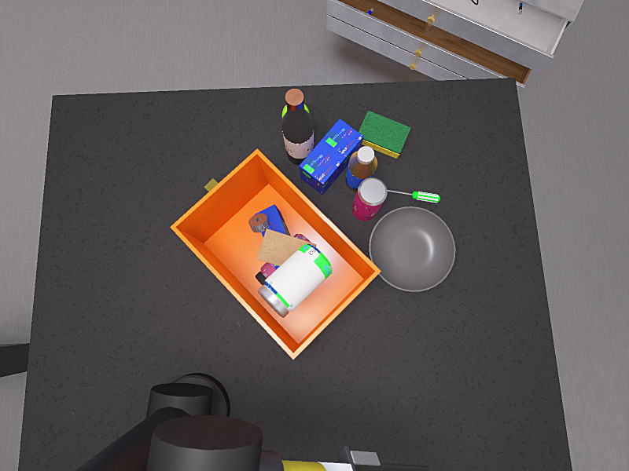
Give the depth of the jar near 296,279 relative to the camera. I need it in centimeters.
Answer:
62.4
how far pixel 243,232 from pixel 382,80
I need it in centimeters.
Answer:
132.8
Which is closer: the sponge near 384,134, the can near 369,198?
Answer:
can
